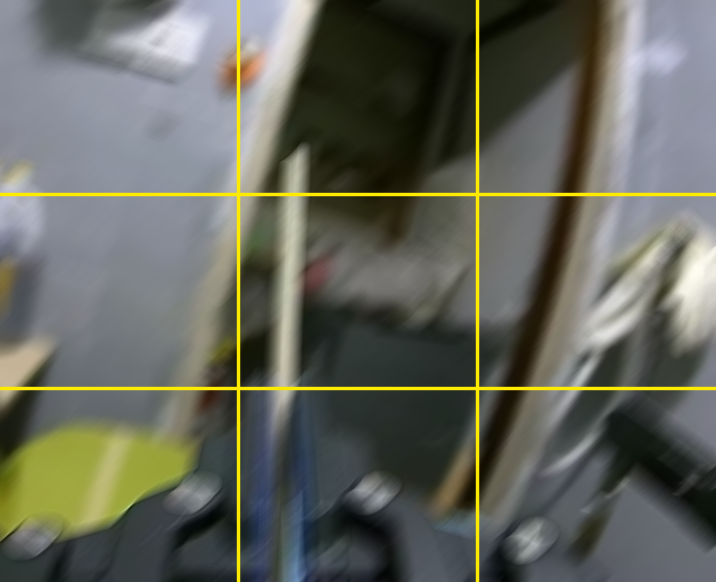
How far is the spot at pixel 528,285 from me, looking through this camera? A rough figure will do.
Approximately 5 ft.
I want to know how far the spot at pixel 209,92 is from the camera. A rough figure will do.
Depth: 2 ft.
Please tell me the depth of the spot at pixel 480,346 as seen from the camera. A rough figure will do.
Depth: 5 ft.
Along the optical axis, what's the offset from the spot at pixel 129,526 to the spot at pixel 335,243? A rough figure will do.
Roughly 7 ft farther from the camera.
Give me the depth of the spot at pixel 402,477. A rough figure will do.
Roughly 5 ft.
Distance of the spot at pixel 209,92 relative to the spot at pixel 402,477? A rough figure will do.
4 ft
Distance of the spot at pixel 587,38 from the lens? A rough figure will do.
Roughly 4 ft from the viewpoint.
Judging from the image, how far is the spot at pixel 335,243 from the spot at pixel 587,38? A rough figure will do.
Estimated: 4 ft.
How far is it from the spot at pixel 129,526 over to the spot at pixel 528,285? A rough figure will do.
About 5 ft.
